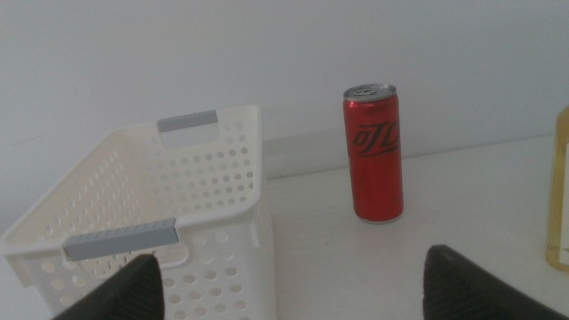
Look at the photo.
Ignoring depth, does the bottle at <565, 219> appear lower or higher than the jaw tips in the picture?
In the picture, the bottle at <565, 219> appears higher than the jaw tips.
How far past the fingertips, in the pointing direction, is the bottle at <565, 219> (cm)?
That'd be 21.6 centimeters.
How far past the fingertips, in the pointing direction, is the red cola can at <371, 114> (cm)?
That'd be 32.5 centimeters.
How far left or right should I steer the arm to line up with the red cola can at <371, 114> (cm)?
8.8 centimeters right, roughly.
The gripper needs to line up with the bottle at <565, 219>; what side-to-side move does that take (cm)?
Looks like 23.1 centimeters right.
